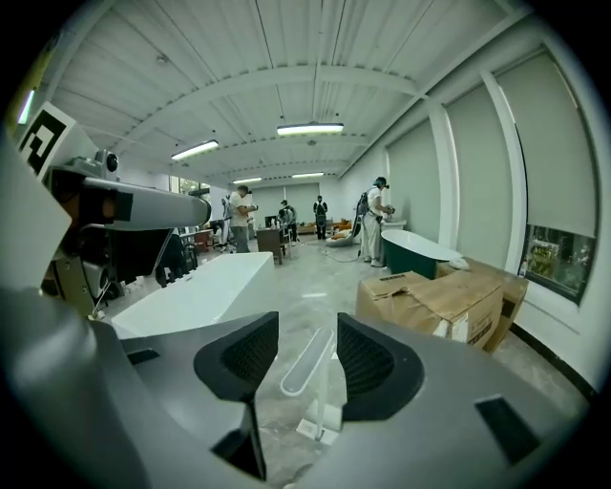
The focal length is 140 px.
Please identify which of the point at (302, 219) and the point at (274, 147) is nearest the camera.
The point at (274, 147) is nearer.

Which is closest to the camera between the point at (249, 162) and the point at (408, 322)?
That would be the point at (408, 322).

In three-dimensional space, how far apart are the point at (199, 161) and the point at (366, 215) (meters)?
Somewhere around 4.57m.

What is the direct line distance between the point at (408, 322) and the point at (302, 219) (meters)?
approx 5.12m

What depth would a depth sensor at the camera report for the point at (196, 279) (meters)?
Looks like 1.01m.

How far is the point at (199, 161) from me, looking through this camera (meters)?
Close to 3.21m.

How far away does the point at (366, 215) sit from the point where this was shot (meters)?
2.46m, roughly.

